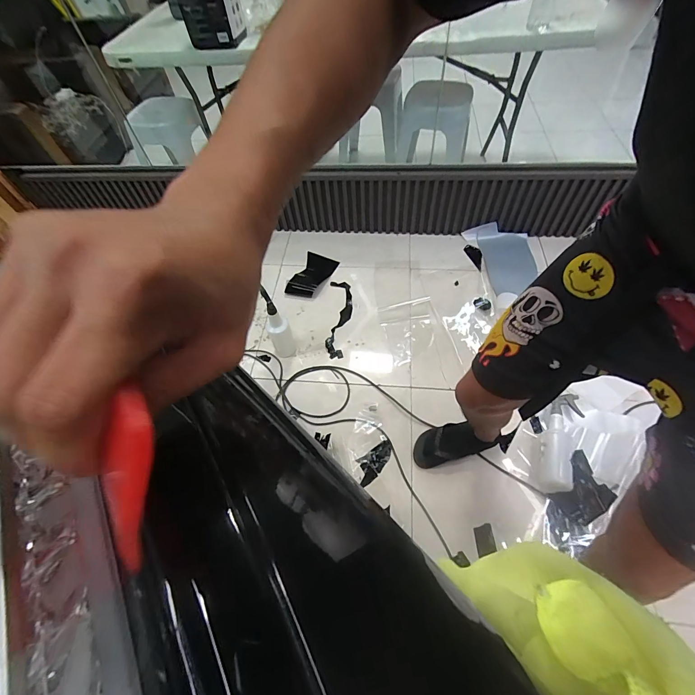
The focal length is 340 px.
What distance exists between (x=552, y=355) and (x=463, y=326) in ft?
2.87

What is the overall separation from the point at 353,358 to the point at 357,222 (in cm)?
73.4

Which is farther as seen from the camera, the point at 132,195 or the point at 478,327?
the point at 132,195

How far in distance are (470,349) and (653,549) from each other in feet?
2.85

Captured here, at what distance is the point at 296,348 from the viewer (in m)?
1.35

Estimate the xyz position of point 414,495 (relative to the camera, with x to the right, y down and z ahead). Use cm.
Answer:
(20.3, 44.5, 102.4)

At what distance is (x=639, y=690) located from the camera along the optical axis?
157 millimetres

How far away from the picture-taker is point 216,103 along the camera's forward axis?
1.69 m

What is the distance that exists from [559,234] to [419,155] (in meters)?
0.80

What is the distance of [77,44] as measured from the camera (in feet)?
5.80

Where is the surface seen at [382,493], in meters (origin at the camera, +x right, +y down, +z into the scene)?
(0.106, 0.445, 1.033)

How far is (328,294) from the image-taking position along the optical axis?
1.50 meters

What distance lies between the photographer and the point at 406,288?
57.01 inches

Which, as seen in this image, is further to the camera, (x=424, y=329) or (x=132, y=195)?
(x=132, y=195)

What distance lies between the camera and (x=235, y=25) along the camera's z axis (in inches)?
48.69

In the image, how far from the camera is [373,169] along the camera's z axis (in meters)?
1.45

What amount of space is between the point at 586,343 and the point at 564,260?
123 millimetres

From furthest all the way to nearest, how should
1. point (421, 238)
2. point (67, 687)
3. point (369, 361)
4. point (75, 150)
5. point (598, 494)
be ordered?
point (75, 150) → point (421, 238) → point (369, 361) → point (598, 494) → point (67, 687)

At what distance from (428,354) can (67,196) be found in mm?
1903

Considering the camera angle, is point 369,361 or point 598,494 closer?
point 598,494

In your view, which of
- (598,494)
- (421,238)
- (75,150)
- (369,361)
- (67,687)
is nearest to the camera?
(67,687)

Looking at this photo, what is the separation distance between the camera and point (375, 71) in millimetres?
249

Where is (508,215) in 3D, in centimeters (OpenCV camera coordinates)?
(72.3, -59.5, 152.9)
